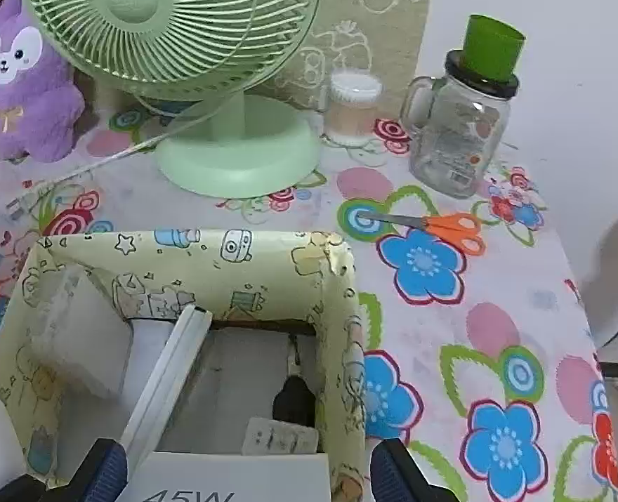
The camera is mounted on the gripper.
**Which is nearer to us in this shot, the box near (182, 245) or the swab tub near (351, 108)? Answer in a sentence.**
I'd say the box.

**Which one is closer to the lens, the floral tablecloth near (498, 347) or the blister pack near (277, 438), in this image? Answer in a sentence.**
The blister pack is the nearer one.

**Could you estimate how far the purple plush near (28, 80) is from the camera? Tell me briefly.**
Close to 369 millimeters.

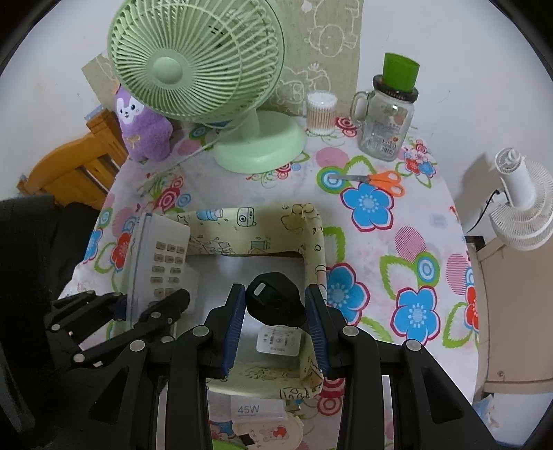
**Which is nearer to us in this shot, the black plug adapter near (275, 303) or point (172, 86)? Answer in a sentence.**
I'd say the black plug adapter near (275, 303).

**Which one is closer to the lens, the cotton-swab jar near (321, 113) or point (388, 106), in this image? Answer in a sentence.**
Point (388, 106) is the nearer one.

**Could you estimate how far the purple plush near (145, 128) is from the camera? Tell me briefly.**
Close to 327 millimeters.

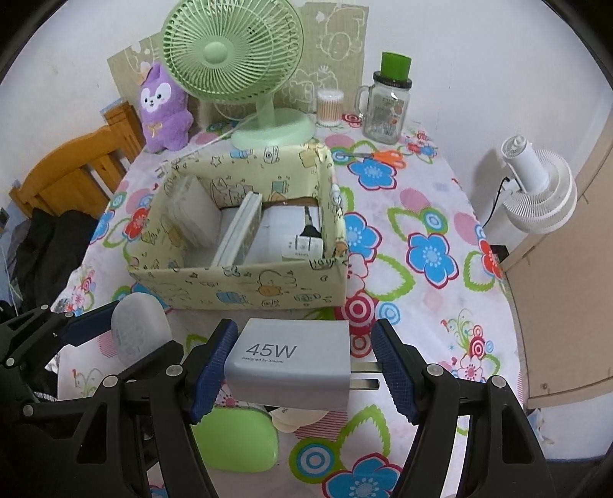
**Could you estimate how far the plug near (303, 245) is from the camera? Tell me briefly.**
Close to 234 millimeters.

